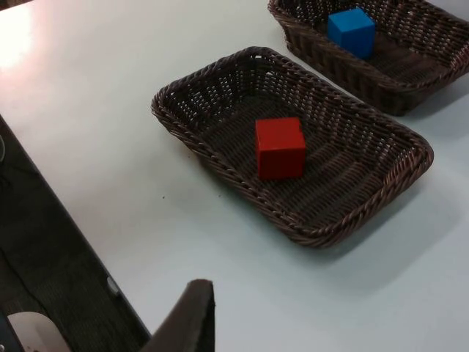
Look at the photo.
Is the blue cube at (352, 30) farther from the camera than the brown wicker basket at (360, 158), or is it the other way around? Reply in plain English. As for the blue cube at (352, 30) and the brown wicker basket at (360, 158), the farther away is the blue cube.
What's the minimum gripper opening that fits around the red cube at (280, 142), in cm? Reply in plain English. The red cube at (280, 142) measures 5.2 cm across.
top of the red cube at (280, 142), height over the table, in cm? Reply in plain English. The top of the red cube at (280, 142) is 6.3 cm above the table.
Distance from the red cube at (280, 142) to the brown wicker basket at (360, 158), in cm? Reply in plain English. The actual distance between the brown wicker basket at (360, 158) and the red cube at (280, 142) is close to 11.0 cm.
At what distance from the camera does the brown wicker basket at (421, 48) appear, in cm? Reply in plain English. The camera depth at the brown wicker basket at (421, 48) is 67.1 cm.
